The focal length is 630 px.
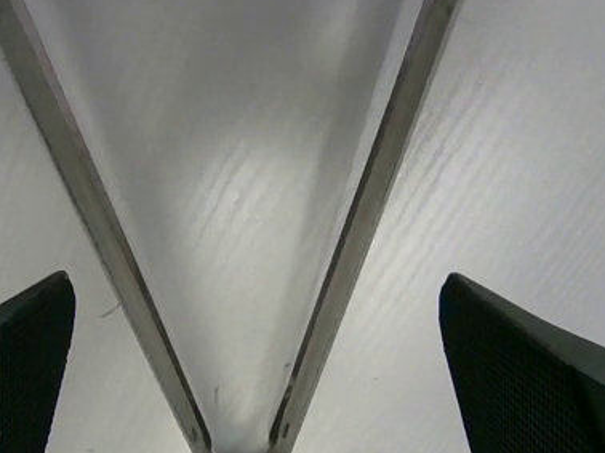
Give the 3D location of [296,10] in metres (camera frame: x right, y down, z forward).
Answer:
(-0.002, -0.057, 0.165)

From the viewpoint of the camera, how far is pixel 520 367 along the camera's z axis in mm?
106

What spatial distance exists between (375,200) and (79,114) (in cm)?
9.1

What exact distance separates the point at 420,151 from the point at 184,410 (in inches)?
5.00

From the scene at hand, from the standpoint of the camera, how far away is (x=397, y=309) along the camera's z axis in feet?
0.714

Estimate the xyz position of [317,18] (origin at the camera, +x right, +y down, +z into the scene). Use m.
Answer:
(0.004, -0.056, 0.167)

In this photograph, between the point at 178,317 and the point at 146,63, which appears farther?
the point at 178,317

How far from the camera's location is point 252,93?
175 millimetres

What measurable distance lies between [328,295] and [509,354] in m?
0.105

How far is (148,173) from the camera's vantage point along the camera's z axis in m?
0.184

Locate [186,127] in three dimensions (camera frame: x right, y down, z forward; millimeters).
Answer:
(-33, -28, 178)

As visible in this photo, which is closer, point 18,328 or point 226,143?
point 18,328

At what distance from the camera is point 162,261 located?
19.9 centimetres

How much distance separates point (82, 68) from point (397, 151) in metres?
0.093

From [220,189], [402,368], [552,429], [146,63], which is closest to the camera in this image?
[552,429]

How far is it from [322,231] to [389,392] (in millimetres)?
76

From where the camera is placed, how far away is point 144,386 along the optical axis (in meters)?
0.224

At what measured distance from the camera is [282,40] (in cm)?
16.9

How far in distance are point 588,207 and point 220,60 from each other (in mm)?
125

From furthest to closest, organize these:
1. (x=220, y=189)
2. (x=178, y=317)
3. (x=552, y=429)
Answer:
(x=178, y=317) > (x=220, y=189) > (x=552, y=429)

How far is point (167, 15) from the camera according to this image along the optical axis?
0.163 metres

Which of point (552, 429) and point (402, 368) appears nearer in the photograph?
point (552, 429)

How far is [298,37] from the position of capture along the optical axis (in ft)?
0.554
